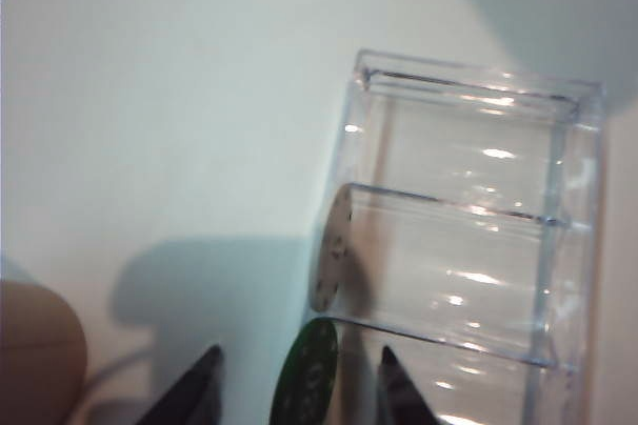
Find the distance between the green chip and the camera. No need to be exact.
127 millimetres.
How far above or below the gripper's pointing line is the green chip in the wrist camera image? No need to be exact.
Down: 31 millimetres.
